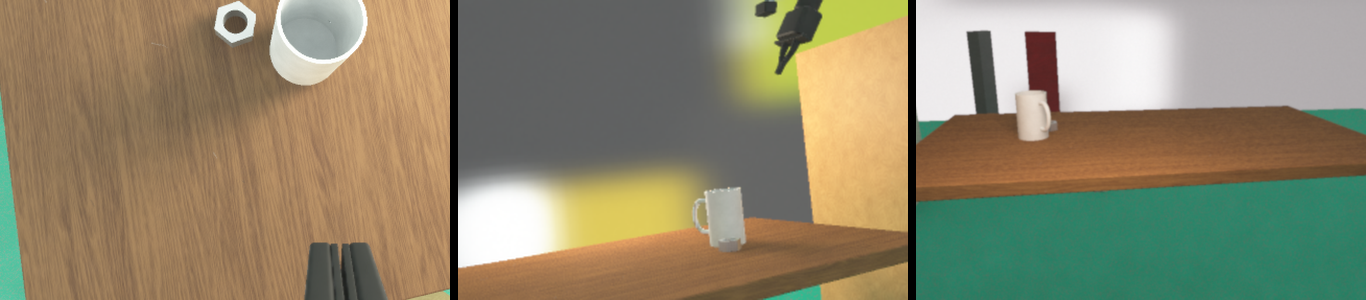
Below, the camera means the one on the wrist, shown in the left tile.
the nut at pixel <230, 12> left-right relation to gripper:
Left.
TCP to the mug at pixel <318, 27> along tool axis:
37.6cm.
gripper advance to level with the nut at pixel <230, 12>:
36.3cm.
